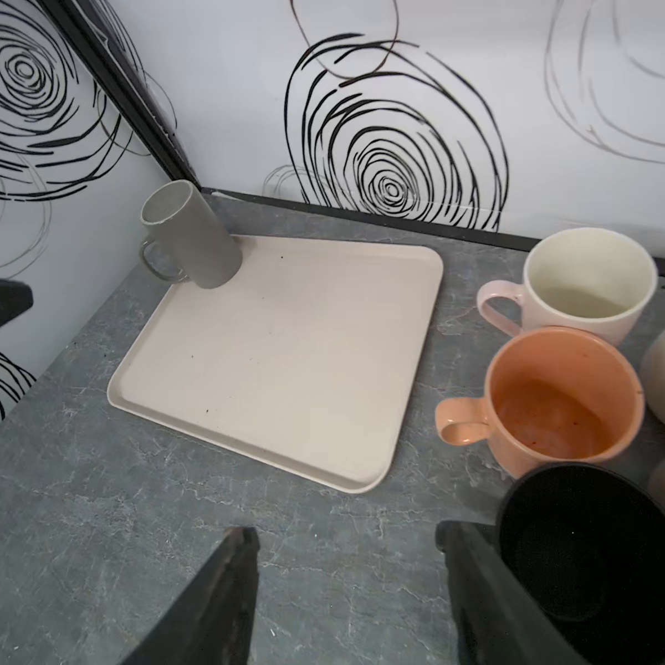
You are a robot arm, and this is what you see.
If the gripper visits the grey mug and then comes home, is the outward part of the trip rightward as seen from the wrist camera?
no
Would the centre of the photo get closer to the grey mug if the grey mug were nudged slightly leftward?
no
